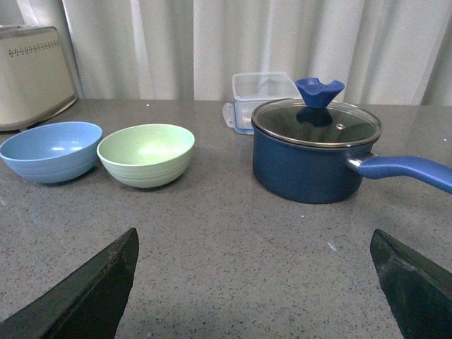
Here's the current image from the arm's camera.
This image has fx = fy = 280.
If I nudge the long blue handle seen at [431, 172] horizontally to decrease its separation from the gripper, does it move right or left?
left

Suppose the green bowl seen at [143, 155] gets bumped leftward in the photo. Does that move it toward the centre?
no

